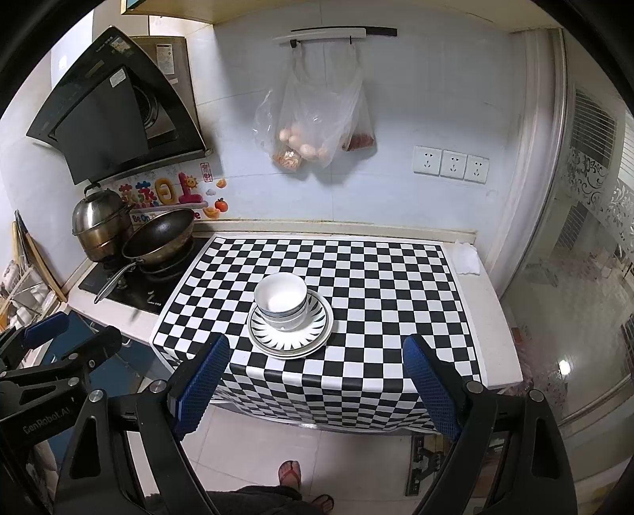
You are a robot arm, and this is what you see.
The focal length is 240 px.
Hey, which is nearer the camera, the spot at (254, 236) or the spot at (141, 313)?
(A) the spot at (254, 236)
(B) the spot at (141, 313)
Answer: B
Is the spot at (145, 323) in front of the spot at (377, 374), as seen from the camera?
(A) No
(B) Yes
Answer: A
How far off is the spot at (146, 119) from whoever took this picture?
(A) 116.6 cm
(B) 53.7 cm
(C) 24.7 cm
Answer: B
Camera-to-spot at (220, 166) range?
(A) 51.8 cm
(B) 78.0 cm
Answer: B
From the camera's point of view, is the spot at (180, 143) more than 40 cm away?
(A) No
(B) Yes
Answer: B
